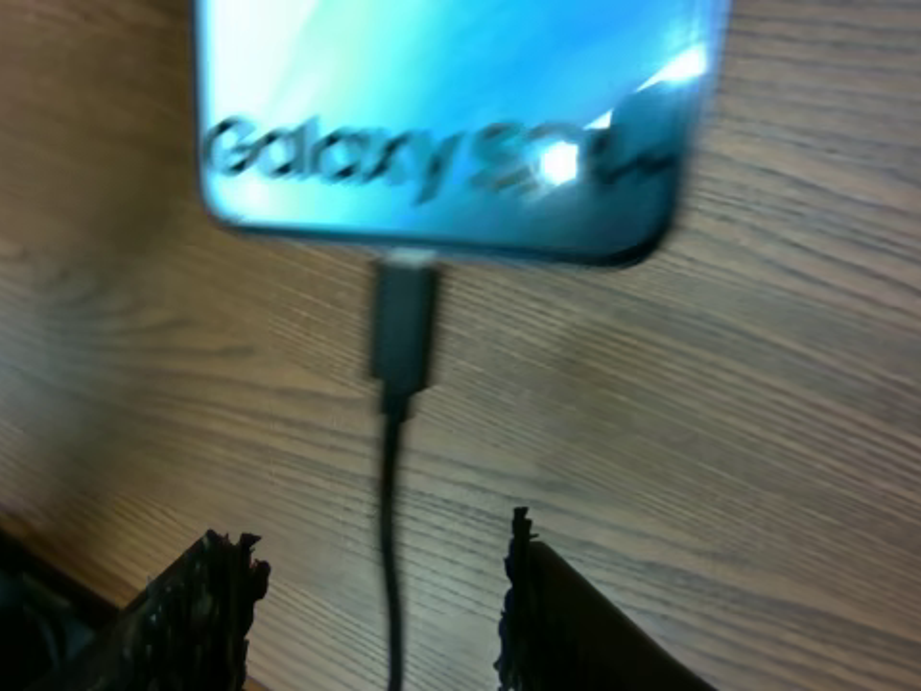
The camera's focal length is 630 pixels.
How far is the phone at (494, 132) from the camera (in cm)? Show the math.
Physical size ≈ 7.4 cm
Edges: (200, 132), (693, 132)
Size in the image = 693 − 200 = 493 px
Depth = focal length × physical size / size in the image = 630 × 7.4 / 493 = 9.5 cm
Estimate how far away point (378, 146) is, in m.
0.093
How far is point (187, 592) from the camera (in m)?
0.072
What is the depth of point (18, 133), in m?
0.392
